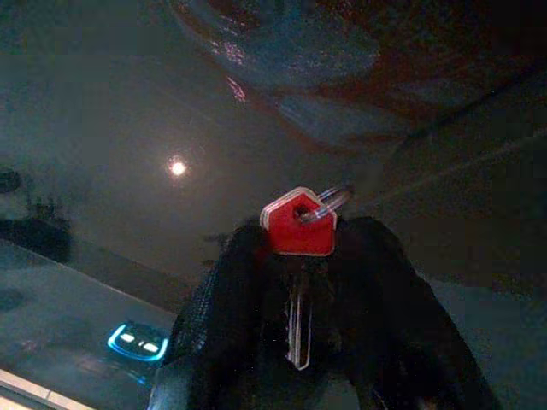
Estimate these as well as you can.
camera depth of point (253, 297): 7.0 centimetres
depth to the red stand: no red stand in view
